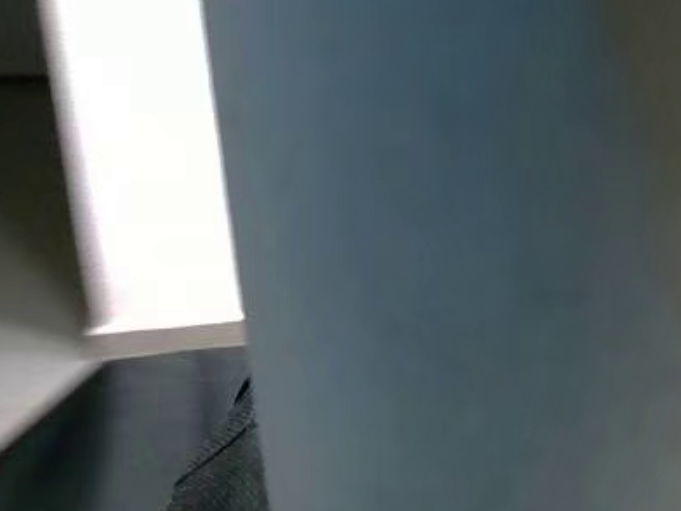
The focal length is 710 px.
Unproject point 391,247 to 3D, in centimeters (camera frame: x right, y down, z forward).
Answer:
(0.3, -0.1, 4.6)

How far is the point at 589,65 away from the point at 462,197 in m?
0.011

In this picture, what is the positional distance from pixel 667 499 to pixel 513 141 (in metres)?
0.029

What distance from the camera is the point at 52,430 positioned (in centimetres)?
39.9

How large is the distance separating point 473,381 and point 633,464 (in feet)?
0.042

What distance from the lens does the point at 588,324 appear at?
0.143 feet

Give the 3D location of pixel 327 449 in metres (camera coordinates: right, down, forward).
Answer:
(-0.001, 0.015, 0.055)

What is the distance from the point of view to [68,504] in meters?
0.345

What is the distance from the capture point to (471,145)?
41 mm

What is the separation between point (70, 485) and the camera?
357mm

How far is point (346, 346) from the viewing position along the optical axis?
5.1 cm

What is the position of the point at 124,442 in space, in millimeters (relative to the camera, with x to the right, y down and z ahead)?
(-112, 97, 382)

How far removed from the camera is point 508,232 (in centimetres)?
4.3

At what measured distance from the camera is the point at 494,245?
4.3 cm

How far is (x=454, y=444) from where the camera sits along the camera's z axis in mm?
50
